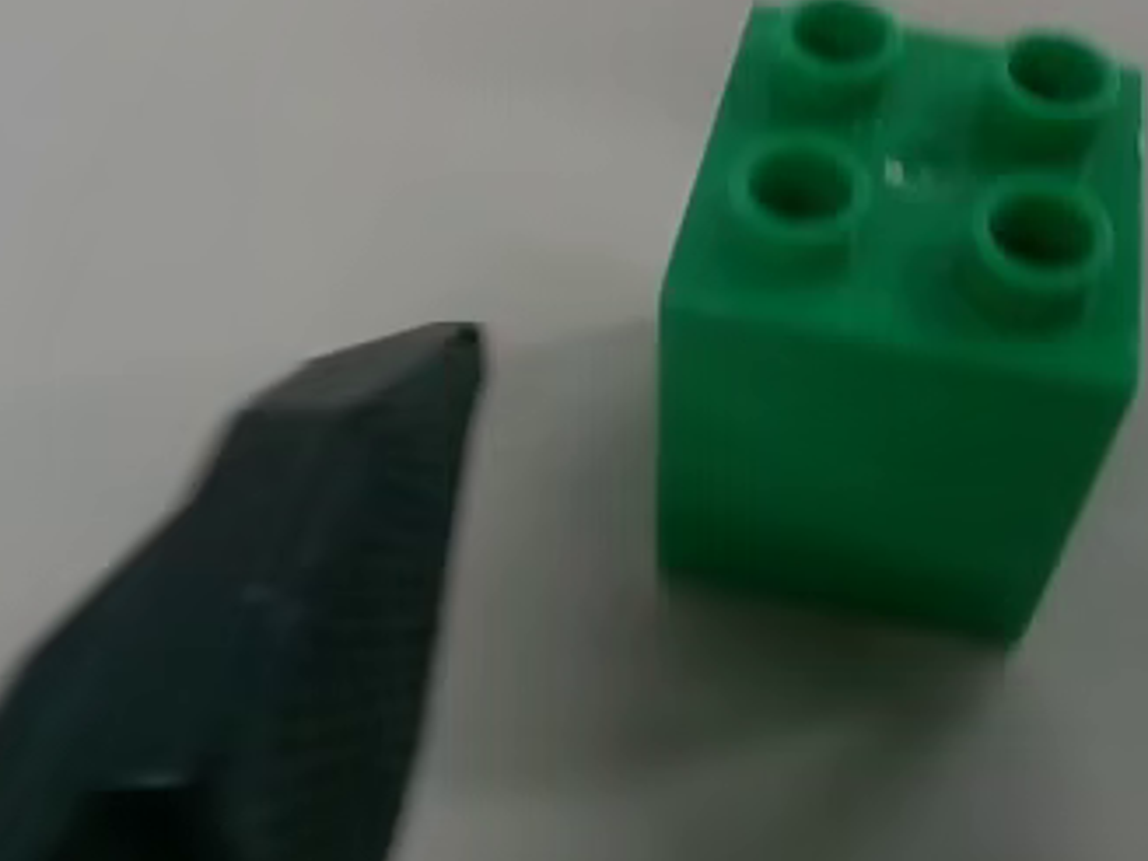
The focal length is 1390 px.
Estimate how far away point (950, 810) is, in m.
0.107
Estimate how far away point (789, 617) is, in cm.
11.7
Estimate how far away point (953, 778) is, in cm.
10.9
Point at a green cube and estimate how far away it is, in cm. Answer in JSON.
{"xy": [901, 285], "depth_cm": 9.5}
